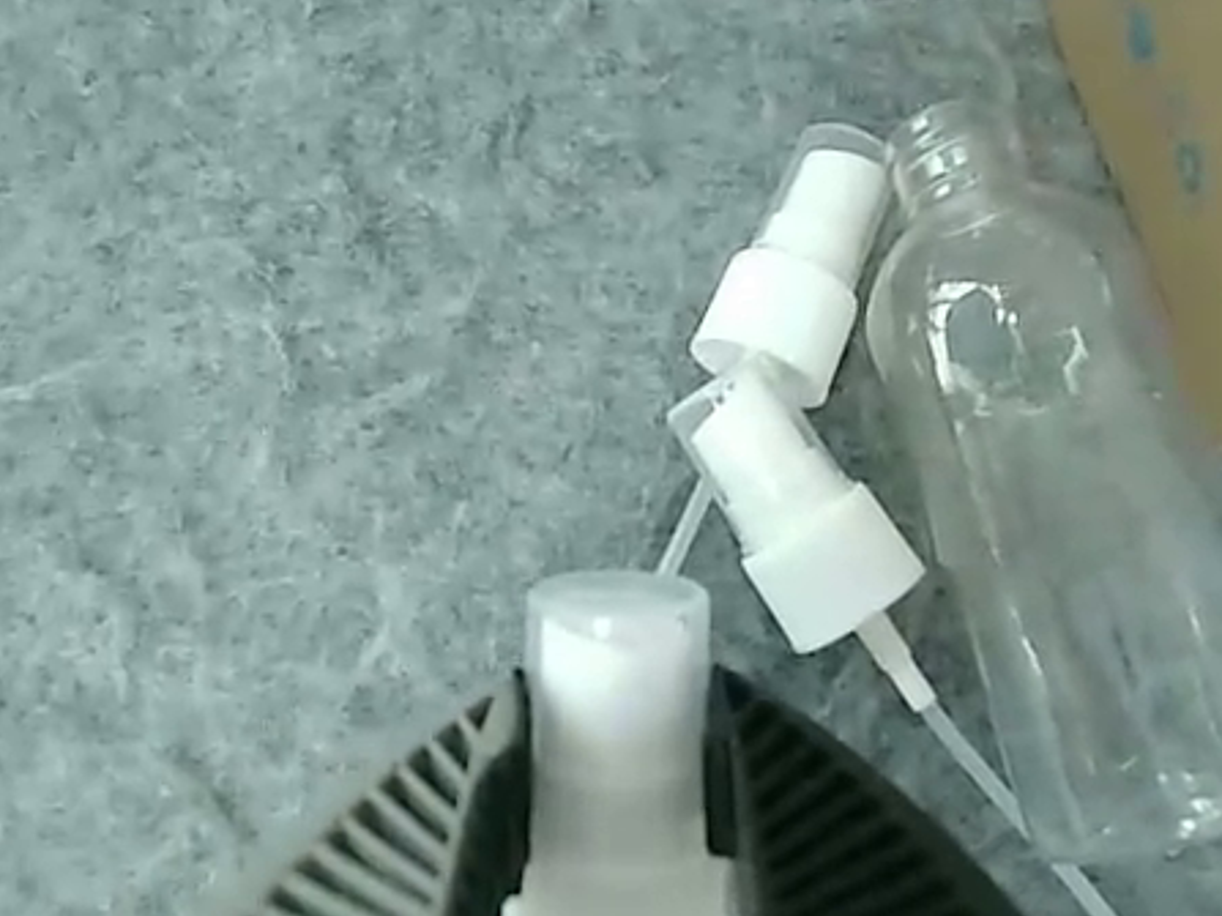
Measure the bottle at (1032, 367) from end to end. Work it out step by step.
Physical size ≈ 13.4 cm
Edge pixels: (944, 104), (1192, 840)
Apparent size = √((1192 - 944)² + (840 - 104)²) = 777 px
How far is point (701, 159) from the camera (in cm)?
22.4
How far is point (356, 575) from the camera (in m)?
0.20
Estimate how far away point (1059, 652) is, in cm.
19.6
